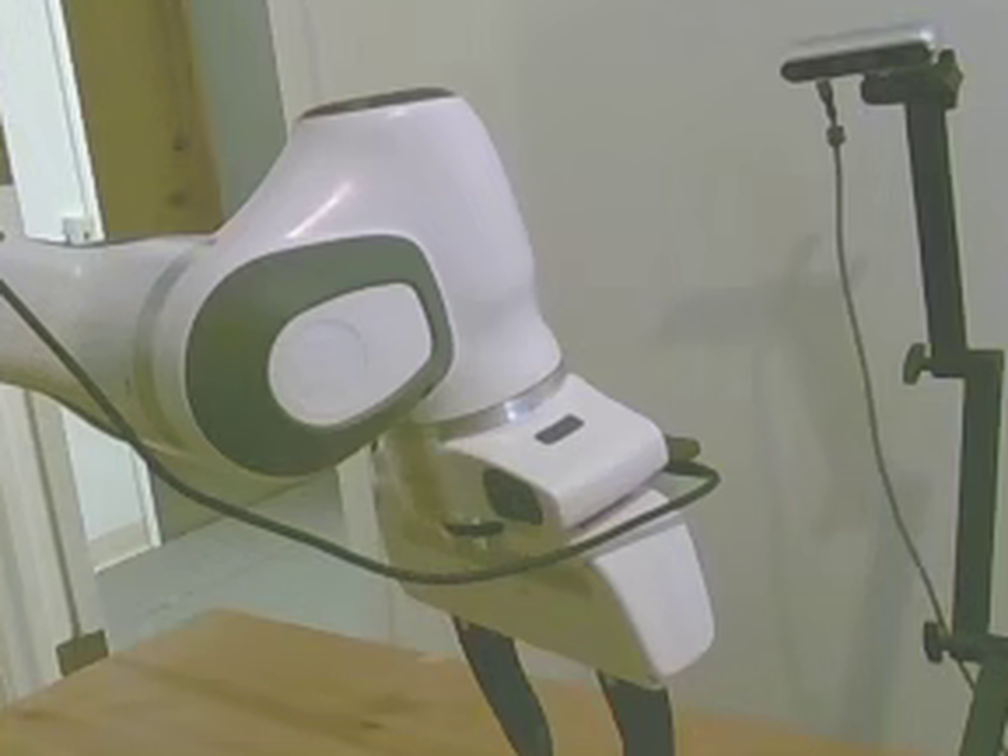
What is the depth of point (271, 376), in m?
0.496
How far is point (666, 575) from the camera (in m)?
0.553
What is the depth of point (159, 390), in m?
0.518
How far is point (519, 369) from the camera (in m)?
0.568
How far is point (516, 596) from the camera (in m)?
0.622
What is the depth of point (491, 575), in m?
0.631
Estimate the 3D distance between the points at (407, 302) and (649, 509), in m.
0.131
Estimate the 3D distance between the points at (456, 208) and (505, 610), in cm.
19.5
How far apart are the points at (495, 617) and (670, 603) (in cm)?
11.5
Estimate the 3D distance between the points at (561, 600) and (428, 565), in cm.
10.5
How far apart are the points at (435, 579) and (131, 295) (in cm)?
21.6
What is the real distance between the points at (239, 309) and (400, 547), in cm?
23.0
